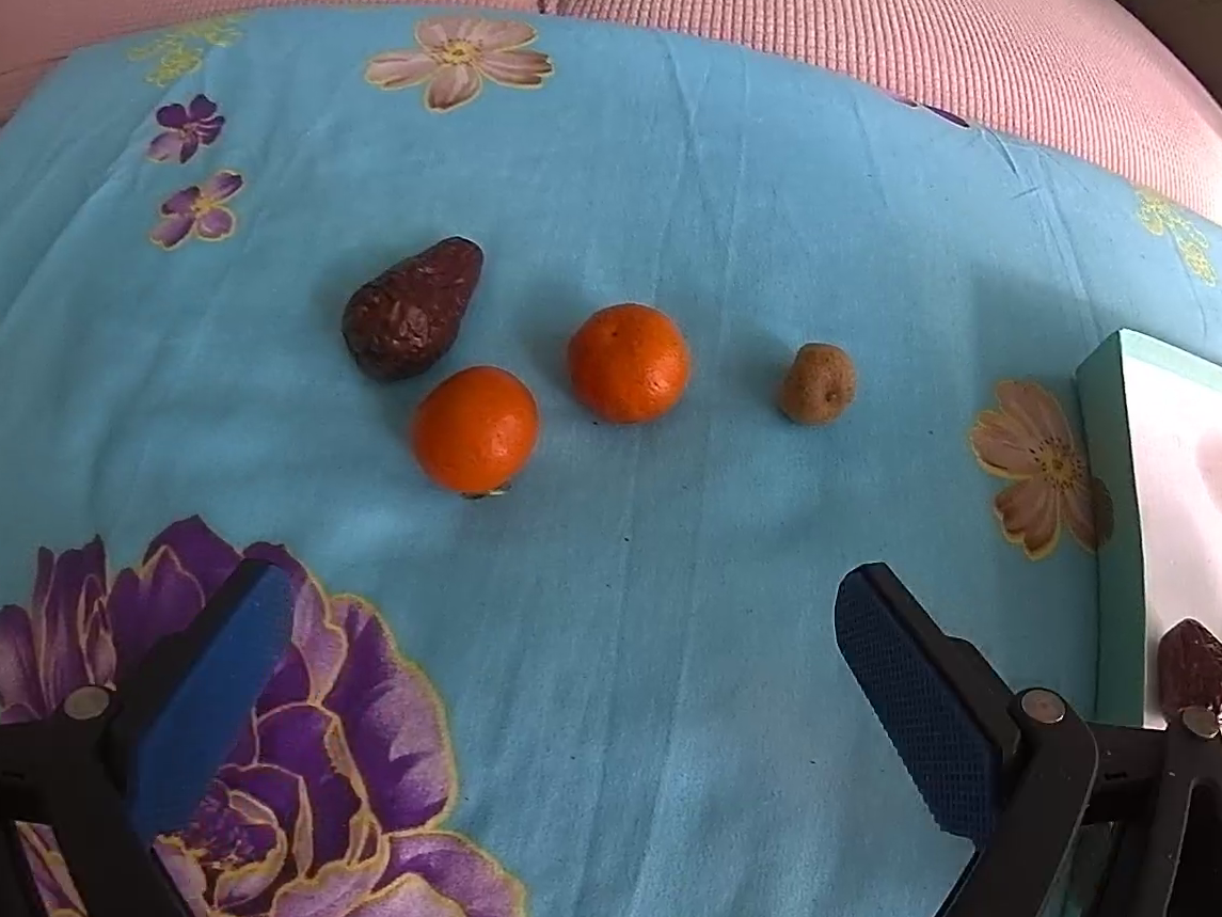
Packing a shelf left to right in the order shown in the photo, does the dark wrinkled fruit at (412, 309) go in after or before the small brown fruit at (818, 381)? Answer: before
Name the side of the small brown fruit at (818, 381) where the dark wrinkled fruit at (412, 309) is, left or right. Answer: left
